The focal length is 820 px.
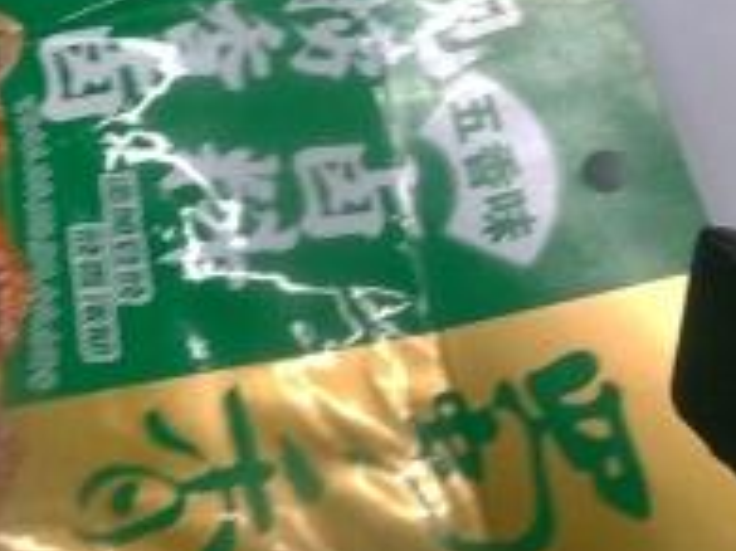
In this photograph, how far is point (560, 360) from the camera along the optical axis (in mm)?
157

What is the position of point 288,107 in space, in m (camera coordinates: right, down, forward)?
(-0.017, -0.035, 0.168)

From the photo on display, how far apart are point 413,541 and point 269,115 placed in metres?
0.09

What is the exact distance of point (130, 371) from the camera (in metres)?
0.15

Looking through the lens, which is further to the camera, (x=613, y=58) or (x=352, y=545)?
(x=613, y=58)

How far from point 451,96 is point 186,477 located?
0.09 meters

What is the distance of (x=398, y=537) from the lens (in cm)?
15.2

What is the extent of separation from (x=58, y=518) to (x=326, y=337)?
60mm

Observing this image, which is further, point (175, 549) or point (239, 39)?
point (239, 39)

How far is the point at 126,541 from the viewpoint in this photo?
0.15 metres

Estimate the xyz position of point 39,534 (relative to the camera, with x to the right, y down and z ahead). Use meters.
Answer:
(-0.060, 0.047, 0.146)

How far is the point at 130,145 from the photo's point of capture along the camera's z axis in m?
0.16

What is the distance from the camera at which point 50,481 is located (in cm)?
14.7

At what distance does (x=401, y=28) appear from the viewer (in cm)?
17.7

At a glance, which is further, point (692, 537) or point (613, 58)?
point (613, 58)

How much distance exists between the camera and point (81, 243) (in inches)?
6.15

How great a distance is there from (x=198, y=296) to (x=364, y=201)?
38 mm

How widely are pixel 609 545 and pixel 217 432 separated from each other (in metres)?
0.07

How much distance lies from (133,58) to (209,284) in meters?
0.05

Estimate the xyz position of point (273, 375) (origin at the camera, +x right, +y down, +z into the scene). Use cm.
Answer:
(-1.8, 1.9, 15.6)

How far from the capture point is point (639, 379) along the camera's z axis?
0.510 feet
